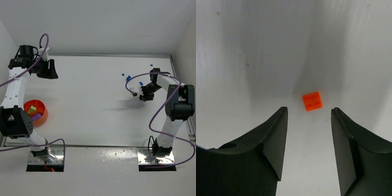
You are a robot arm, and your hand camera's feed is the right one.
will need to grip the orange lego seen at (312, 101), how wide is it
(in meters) 0.016 m.
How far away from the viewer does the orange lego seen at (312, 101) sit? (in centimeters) 16.8 cm.
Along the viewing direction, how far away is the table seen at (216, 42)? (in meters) 0.136 m.
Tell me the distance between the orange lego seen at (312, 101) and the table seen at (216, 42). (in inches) 3.6 in.
